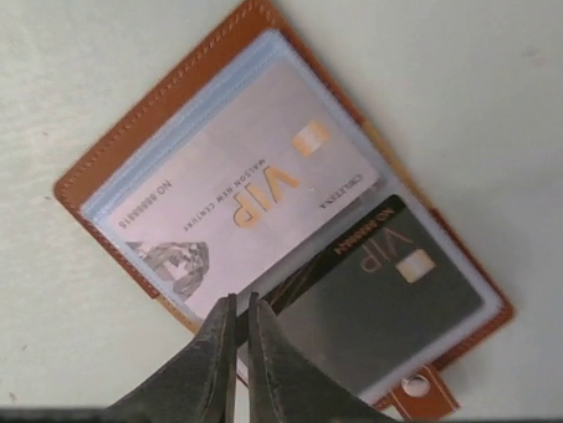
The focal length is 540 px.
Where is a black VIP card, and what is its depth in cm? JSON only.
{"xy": [379, 296], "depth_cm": 19.9}
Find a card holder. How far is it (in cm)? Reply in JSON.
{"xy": [251, 67], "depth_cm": 18.0}
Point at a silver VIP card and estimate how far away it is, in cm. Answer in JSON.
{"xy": [266, 169], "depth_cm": 18.9}
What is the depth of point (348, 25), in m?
0.184
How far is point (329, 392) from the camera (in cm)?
8.4
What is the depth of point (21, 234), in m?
0.209
